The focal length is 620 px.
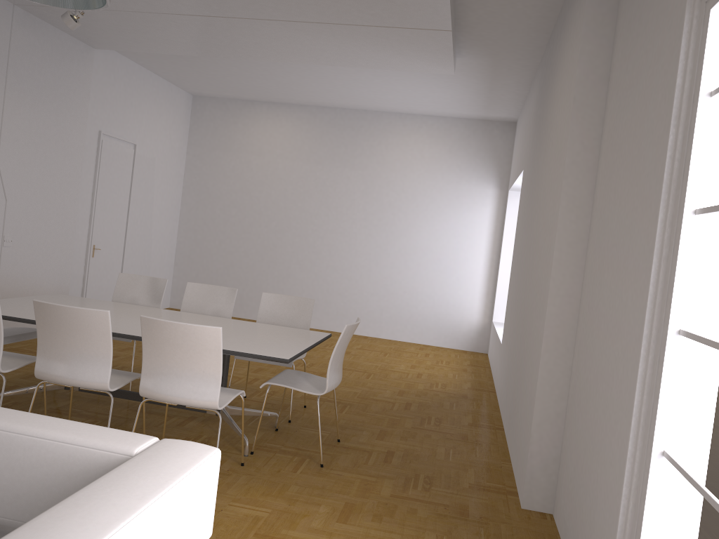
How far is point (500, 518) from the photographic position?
3542mm

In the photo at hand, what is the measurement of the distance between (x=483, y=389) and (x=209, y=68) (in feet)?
17.6

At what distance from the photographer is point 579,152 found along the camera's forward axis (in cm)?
365

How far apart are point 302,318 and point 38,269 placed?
11.0ft

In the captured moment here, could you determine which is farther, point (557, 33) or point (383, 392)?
point (383, 392)

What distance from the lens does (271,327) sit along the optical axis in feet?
15.9

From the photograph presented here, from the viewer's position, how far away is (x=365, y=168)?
970 centimetres

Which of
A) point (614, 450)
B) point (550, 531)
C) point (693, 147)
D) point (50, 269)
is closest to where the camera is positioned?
point (693, 147)

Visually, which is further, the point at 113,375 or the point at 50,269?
the point at 50,269

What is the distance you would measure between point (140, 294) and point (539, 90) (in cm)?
420

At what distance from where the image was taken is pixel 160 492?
1426mm

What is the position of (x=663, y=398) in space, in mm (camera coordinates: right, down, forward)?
(1022, 480, 2096)

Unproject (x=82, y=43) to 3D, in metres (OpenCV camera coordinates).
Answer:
(-3.12, -2.41, 7.02)

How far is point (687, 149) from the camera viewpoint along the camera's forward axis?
2.12 m

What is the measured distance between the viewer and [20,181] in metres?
6.31

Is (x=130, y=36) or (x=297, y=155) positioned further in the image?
(x=297, y=155)

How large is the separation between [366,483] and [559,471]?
1147mm

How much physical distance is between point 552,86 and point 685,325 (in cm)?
323

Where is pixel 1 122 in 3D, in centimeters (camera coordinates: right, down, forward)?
(-344, -128, 597)

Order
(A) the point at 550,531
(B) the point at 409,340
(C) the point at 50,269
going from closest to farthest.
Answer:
1. (A) the point at 550,531
2. (C) the point at 50,269
3. (B) the point at 409,340

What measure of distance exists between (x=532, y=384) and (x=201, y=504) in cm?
272

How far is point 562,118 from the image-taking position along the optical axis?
4067 mm

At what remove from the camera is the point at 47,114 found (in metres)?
6.59
